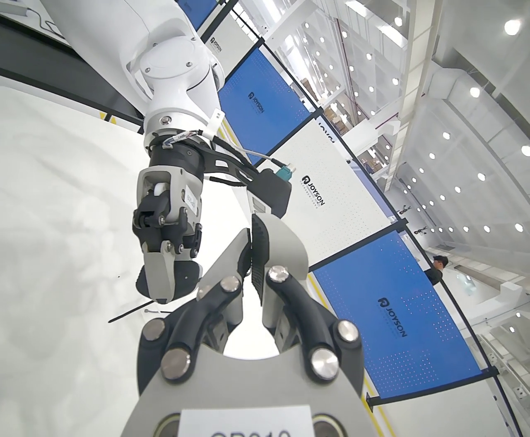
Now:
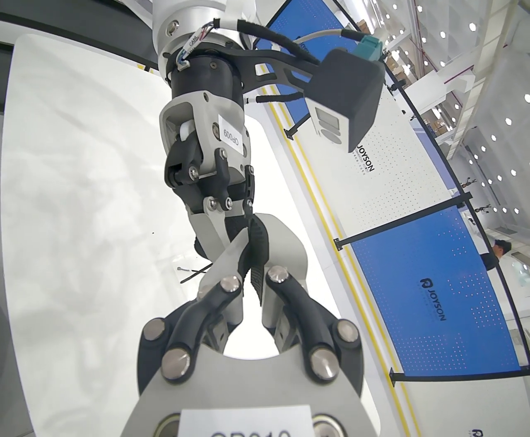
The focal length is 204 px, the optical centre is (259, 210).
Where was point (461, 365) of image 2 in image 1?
[428, 380]
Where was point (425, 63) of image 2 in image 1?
[359, 112]
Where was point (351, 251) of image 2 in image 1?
[314, 278]
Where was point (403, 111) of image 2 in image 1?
[342, 155]
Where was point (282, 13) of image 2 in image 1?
[236, 71]
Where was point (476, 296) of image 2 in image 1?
[428, 310]
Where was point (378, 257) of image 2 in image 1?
[338, 283]
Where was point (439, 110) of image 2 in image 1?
[373, 150]
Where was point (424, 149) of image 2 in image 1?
[363, 185]
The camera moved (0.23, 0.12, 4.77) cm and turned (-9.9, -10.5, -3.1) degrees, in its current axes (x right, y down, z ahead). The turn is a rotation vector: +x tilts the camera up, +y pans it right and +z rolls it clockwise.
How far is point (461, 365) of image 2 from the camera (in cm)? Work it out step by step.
In image 1: (428, 380)
Lens distortion: too large to triangulate
Depth by eye ~ 153.0 cm
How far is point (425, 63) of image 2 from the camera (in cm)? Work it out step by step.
In image 1: (359, 112)
Lens distortion: too large to triangulate
Depth by eye ~ 370.2 cm
